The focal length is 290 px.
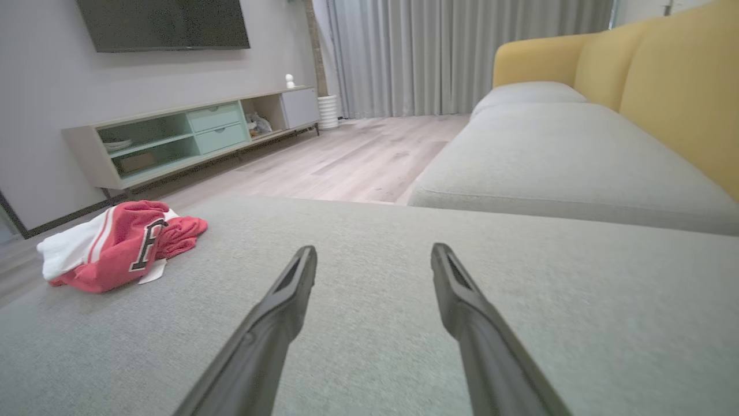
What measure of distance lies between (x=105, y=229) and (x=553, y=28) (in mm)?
3738

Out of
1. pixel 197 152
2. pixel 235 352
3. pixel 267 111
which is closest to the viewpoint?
pixel 235 352

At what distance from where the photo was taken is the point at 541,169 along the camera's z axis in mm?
543

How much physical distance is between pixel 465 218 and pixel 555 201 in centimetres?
22.7

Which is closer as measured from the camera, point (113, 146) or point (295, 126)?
point (113, 146)

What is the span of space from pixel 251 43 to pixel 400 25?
1.71 metres

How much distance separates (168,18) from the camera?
186.4cm

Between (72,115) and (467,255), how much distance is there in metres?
2.37

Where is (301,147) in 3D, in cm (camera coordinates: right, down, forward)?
(-65.0, -79.3, 268.5)

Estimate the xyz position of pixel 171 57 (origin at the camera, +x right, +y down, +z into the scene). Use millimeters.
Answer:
(-1443, -1265, 2003)

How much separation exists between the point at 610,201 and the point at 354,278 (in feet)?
1.49

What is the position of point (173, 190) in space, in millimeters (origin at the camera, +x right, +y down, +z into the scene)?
(-1357, -285, 1941)

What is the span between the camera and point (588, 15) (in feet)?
8.30

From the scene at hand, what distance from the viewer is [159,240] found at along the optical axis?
0.35 metres

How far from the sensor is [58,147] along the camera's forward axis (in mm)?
1554

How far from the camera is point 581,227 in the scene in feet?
1.07

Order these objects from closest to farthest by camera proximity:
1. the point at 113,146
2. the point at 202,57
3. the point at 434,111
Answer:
the point at 113,146, the point at 202,57, the point at 434,111

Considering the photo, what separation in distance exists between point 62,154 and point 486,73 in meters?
3.68

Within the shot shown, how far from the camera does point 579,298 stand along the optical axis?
220 mm

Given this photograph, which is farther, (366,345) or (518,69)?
(518,69)

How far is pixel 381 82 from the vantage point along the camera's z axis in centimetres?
361.5

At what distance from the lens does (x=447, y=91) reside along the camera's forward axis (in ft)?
10.97

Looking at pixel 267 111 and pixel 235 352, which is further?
pixel 267 111
